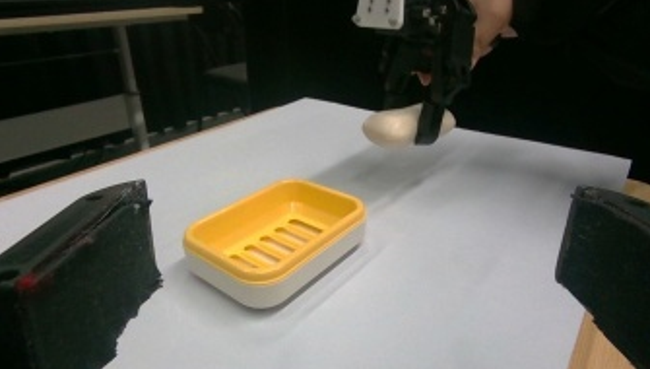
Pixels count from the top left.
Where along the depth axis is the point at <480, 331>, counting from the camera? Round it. 27cm
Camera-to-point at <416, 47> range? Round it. 40cm
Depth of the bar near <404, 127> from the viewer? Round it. 38cm
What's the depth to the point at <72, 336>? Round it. 6cm
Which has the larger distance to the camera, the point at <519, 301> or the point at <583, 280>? the point at <519, 301>
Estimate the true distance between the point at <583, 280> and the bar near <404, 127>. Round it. 30cm
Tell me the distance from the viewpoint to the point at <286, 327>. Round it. 27cm
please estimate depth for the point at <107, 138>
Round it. 221cm
